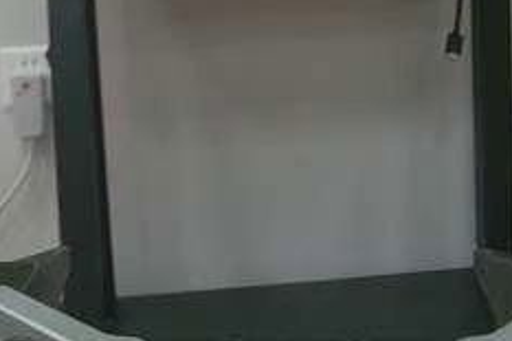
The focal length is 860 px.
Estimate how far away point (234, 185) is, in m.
1.206
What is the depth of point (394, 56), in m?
1.195
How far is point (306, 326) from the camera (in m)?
1.049
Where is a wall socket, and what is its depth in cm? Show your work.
Location: (25, 71)
Opposite edges: (24, 47), (24, 137)
Apparent size = 137 - 47 = 90 px
Physical size ~ 12.2 cm
Distance from the camera = focal length * physical size / apparent size = 860 * 12.2 / 90 = 116.6 cm
